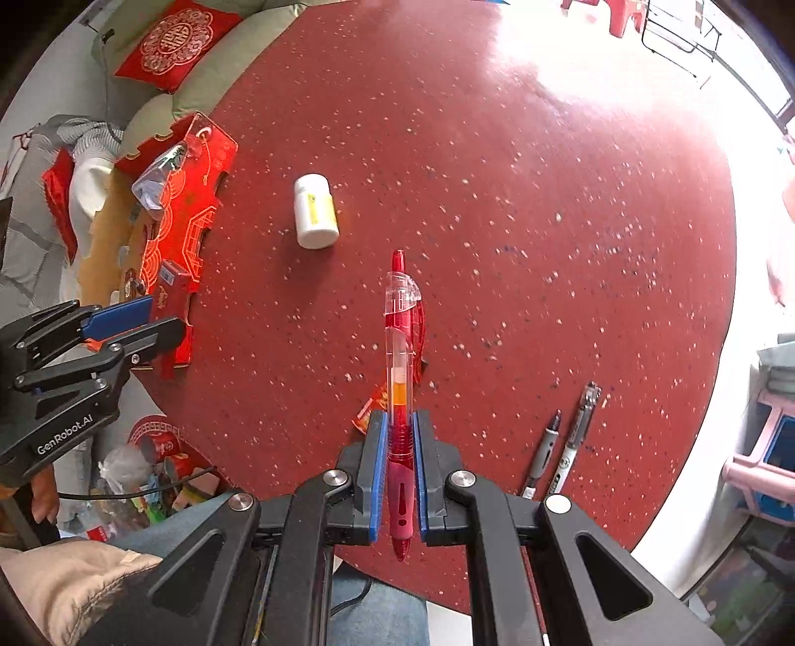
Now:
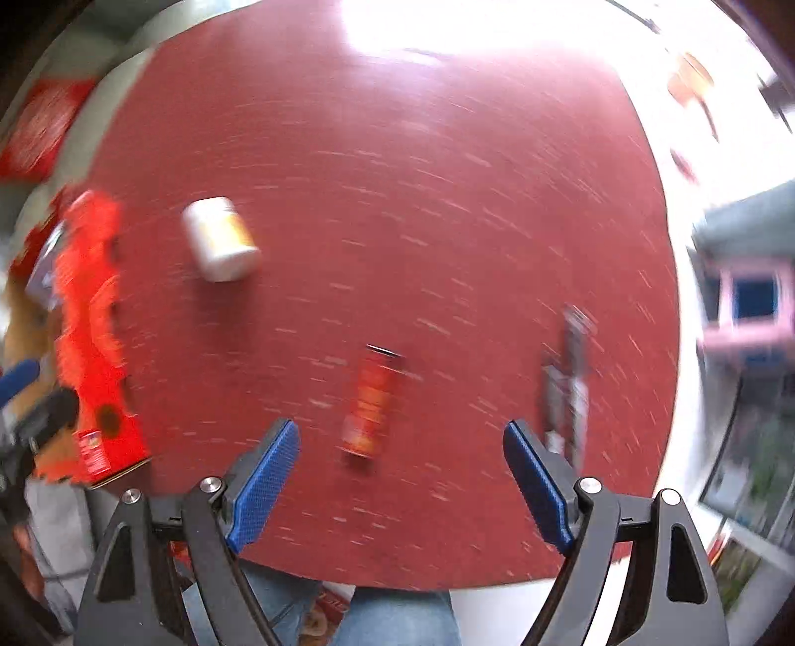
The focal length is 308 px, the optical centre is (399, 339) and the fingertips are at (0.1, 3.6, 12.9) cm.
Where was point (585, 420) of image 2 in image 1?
[562, 485]
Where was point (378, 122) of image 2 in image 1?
[482, 154]
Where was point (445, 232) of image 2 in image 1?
[507, 274]
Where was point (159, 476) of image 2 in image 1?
[194, 383]
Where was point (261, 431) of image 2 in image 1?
[295, 382]
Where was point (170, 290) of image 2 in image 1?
[259, 236]
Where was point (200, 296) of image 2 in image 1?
[284, 251]
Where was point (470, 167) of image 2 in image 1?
[550, 223]
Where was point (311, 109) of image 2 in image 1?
[428, 122]
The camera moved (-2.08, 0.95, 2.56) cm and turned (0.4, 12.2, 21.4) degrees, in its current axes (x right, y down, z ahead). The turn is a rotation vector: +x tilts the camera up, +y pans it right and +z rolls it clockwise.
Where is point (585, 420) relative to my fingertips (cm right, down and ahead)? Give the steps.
Same point in image 1: (562, 485)
Lens distortion: too large to triangulate
Estimated depth ~ 19.5 cm
Right of the camera ~ 14.0 cm
Down from the camera ~ 6.1 cm
Offset = (right, down, depth) - fingertips = (14.0, 6.1, 19.5) - (0.1, 3.6, 12.9) = (13.9, 2.5, 6.6) cm
Would the fingertips close on that exact spot? no
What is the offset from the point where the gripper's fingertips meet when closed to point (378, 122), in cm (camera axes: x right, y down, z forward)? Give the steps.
Same point in image 1: (482, 154)
Lens distortion: too large to triangulate
Estimated depth ~ 19.5 cm
Right of the camera ~ -1.6 cm
Down from the camera ~ -16.7 cm
Offset = (right, down, depth) - fingertips = (-1.6, -16.7, 19.5) - (0.1, 3.6, 12.9) = (-1.7, -20.3, 6.6) cm
Would the fingertips close on that exact spot? no
